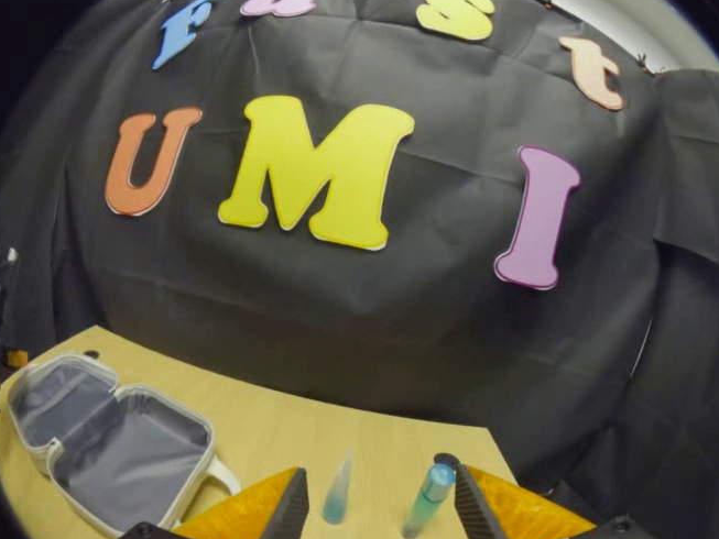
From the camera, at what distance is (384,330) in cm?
77.3

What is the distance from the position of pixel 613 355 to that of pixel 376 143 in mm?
827

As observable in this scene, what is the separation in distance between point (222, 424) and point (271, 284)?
35.1cm

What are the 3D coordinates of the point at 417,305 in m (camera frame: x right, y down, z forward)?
(0.123, 0.083, 0.753)

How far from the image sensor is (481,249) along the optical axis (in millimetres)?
717

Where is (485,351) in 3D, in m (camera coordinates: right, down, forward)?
(0.286, 0.201, 0.764)

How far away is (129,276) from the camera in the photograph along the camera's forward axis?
76.5cm

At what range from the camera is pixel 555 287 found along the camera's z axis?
737 millimetres

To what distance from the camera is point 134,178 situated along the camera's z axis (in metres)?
0.76

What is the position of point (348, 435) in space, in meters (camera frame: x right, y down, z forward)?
(-0.025, 0.383, 0.672)

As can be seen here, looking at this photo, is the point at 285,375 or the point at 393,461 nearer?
the point at 393,461

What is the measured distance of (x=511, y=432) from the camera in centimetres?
79.4

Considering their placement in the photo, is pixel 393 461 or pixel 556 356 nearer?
pixel 393 461

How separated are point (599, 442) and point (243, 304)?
1132mm

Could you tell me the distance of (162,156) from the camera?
74.7 cm

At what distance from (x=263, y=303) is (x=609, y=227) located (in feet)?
2.78

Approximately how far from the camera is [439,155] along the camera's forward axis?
2.334ft

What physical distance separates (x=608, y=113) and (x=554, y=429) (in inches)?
38.36

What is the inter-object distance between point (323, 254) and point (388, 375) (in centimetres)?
34.2

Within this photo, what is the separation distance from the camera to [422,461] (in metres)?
0.61

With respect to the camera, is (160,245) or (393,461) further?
(160,245)
